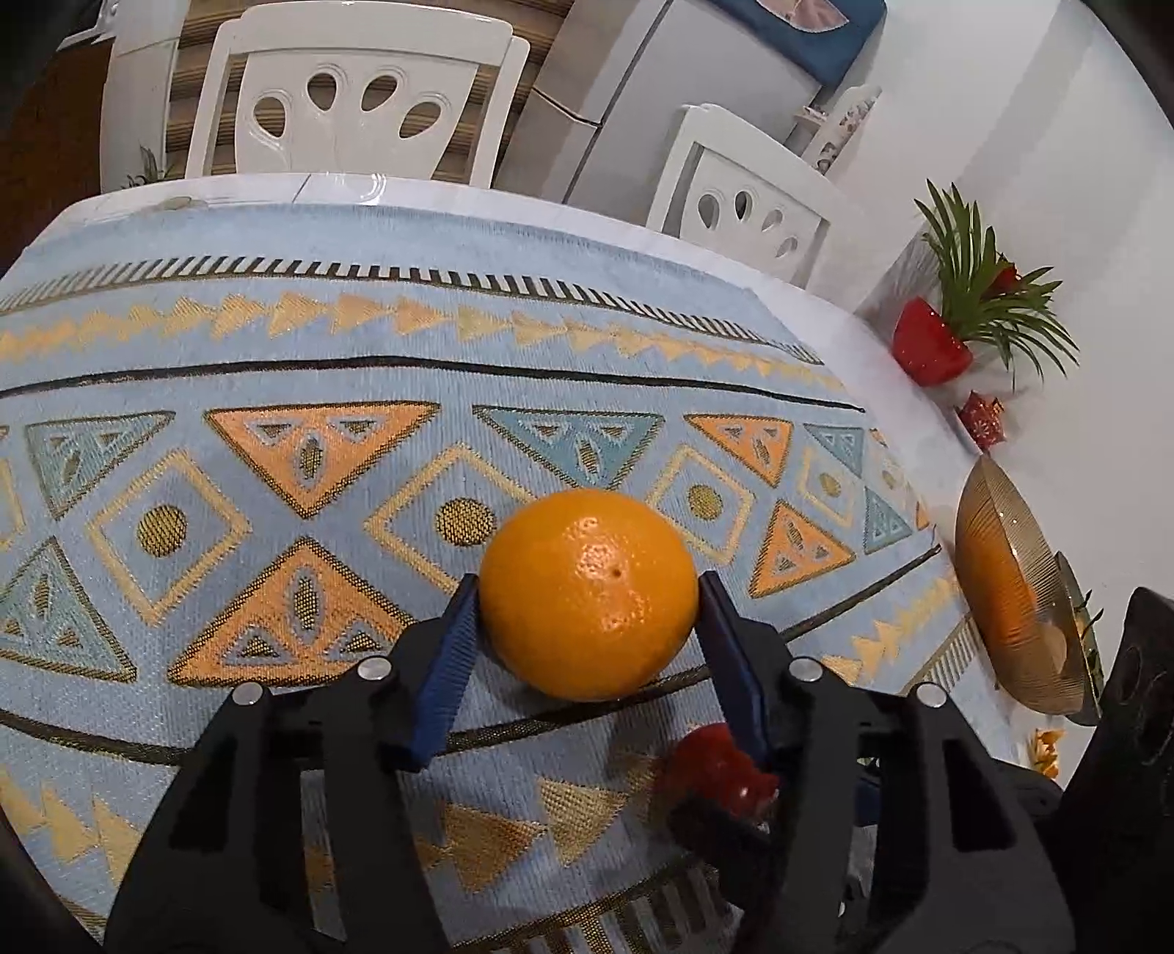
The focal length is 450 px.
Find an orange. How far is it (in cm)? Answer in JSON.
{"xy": [588, 593], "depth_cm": 9.5}
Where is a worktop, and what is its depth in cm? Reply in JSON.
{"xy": [367, 382], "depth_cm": 14.8}
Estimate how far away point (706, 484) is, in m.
0.19
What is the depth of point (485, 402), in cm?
16.7
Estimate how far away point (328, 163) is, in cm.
34.2
